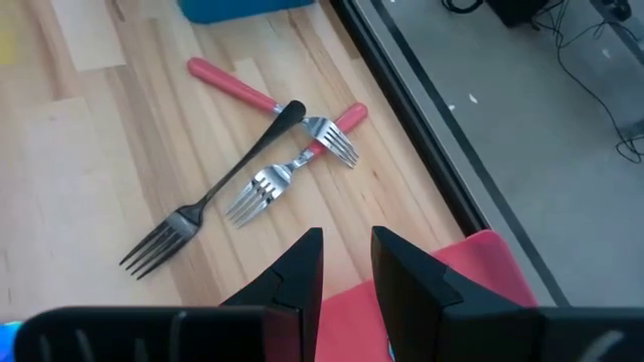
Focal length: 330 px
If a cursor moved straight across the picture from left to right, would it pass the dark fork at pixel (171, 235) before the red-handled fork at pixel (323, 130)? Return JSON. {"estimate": "yes"}
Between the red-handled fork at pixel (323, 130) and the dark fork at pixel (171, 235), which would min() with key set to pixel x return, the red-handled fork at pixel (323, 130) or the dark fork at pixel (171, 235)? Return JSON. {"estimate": "the dark fork"}
